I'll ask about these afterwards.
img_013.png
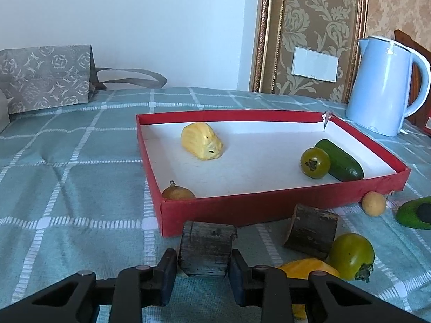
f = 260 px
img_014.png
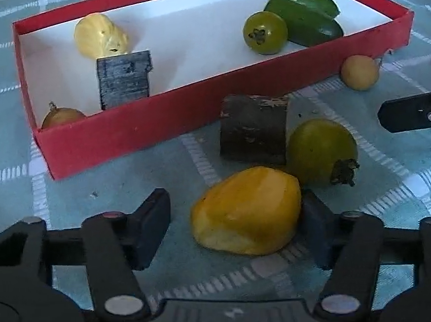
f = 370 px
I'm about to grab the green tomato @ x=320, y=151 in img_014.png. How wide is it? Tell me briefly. roughly 34 mm
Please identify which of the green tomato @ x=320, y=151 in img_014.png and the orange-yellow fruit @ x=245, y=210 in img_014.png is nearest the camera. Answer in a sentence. It looks like the orange-yellow fruit is nearer.
